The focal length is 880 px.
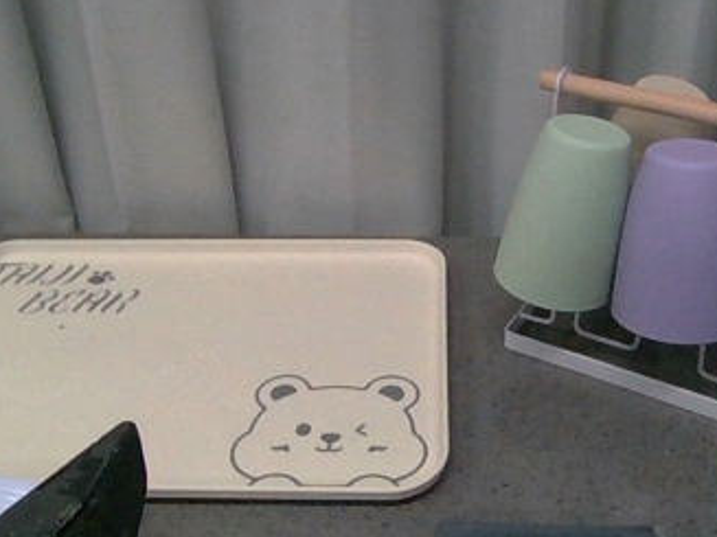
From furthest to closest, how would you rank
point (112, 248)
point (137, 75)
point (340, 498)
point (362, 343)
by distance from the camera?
point (112, 248) > point (137, 75) > point (362, 343) > point (340, 498)

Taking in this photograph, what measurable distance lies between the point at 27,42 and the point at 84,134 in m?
0.084

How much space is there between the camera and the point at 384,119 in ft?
2.284

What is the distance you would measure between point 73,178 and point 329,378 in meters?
0.322

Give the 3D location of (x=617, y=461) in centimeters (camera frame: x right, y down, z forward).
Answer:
(15.2, 11.4, 50.7)

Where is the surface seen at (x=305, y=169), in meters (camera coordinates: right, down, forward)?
(-0.043, -0.082, 0.727)

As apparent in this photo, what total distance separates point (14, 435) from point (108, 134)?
26.4cm

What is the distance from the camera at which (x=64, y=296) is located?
691mm

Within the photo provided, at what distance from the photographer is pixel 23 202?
763 millimetres

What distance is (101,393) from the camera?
0.587 metres

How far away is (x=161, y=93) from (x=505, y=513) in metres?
0.419

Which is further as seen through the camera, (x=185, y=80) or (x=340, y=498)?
(x=185, y=80)

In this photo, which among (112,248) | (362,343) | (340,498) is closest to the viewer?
(340,498)

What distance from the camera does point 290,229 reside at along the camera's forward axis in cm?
75.8

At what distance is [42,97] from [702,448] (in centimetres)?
56.4

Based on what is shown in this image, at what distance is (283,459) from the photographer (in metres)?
0.522

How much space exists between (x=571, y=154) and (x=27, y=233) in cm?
49.6

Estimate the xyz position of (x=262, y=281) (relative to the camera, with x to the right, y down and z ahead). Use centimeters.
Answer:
(-7.5, 1.0, 69.5)

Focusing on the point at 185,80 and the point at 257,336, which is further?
the point at 185,80

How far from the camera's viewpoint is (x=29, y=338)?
644mm

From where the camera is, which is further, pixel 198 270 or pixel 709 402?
pixel 198 270

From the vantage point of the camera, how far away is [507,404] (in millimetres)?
557

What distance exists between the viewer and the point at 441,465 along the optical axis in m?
0.500
